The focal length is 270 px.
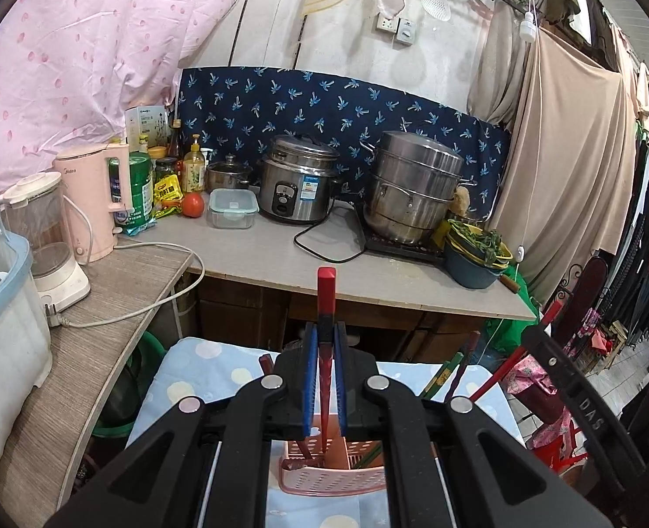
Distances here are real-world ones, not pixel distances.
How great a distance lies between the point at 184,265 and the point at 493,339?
3.562 ft

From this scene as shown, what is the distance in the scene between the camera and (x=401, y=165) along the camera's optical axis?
27.70 inches

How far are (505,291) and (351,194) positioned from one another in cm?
74.6

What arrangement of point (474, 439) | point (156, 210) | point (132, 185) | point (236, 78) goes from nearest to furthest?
point (474, 439) → point (132, 185) → point (156, 210) → point (236, 78)

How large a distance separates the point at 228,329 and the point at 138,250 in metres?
0.408

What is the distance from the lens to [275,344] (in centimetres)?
88.9

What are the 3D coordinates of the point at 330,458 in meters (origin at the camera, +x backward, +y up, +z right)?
(-0.277, -0.247, 0.008)

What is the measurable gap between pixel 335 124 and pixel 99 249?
0.900 meters

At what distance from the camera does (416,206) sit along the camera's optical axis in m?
0.735

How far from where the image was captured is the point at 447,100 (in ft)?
3.207

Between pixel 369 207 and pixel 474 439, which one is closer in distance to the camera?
pixel 474 439

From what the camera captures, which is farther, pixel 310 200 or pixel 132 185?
pixel 310 200

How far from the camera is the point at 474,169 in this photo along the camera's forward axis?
0.968 m

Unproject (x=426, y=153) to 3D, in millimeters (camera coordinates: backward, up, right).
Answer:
(-663, 304, 282)

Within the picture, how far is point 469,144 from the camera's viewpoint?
0.953 metres

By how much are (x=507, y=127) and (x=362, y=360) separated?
4.365 ft

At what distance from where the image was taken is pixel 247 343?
871 mm

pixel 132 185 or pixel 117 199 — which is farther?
pixel 132 185

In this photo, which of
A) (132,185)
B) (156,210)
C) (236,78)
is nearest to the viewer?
(132,185)

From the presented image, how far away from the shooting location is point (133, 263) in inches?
18.91

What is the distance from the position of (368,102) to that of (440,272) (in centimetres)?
68.6

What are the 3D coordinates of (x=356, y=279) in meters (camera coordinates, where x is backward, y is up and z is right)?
(-0.676, -0.039, 0.081)

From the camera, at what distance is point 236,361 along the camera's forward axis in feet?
1.426
